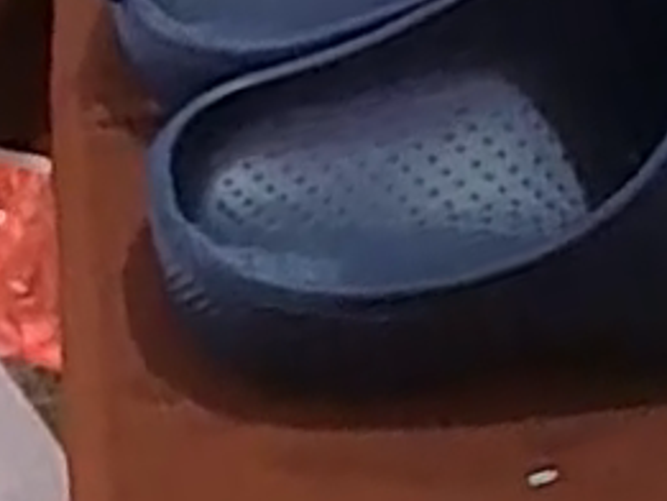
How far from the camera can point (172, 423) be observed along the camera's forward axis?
442 millimetres

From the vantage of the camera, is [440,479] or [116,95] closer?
[440,479]

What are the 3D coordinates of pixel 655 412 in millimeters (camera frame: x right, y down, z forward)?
(88, 44, 446)

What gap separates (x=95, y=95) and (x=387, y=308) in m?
0.14

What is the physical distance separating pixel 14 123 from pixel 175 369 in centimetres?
21.9

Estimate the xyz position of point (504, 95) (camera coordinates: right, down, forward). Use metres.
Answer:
(0.048, -0.043, 0.460)

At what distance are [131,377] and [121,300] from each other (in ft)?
0.07

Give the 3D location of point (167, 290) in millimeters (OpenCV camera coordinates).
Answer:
(-44, 10, 439)

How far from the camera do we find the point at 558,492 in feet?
1.43

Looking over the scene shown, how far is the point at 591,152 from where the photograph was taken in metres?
0.46

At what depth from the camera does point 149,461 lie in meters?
0.44

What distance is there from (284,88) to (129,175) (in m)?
0.06

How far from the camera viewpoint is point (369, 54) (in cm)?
45.7

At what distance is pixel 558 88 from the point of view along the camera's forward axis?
45.7 cm

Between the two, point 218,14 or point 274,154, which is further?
point 218,14

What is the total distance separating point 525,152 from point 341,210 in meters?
0.05

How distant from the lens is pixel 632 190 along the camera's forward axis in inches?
15.54

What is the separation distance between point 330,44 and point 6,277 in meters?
0.42

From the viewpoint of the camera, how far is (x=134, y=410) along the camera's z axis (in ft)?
1.45

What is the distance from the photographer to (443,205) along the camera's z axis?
0.46m

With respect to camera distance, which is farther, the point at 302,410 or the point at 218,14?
the point at 218,14
